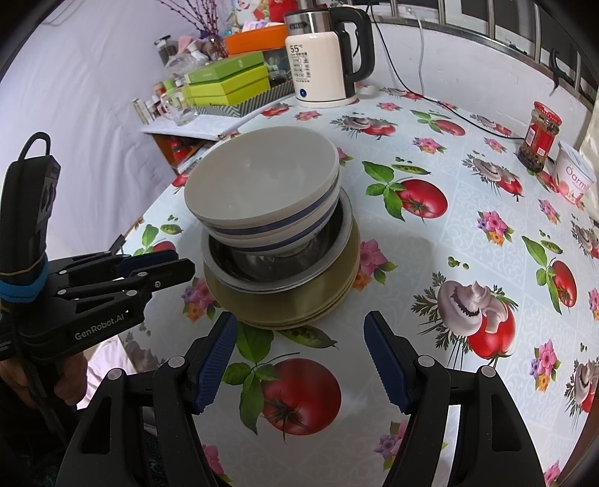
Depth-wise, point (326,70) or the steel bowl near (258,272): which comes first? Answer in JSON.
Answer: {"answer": "steel bowl near (258,272)"}
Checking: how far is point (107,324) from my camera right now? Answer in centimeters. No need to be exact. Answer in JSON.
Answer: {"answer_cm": 8}
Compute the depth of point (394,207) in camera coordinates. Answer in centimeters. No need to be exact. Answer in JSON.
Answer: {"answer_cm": 24}
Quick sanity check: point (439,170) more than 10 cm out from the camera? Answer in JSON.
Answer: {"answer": true}
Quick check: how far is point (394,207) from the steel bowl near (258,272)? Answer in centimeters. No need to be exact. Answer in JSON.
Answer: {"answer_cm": 17}
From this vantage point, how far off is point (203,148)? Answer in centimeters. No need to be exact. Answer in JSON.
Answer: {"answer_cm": 86}
